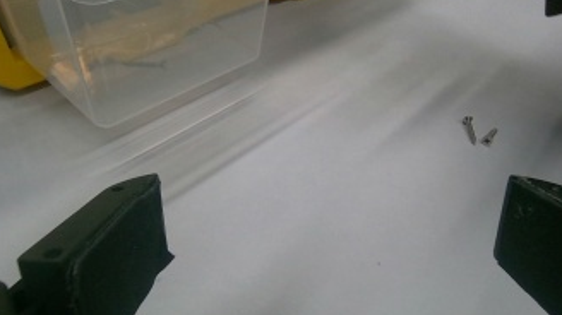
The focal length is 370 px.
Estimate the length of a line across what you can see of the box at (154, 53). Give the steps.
Actual size ~ 12.9 cm
Edge pixels: (23, 53), (257, 53)
Apparent size = 257 - 23 = 234 px
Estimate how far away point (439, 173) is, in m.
0.23
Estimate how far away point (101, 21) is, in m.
0.15
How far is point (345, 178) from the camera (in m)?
0.22
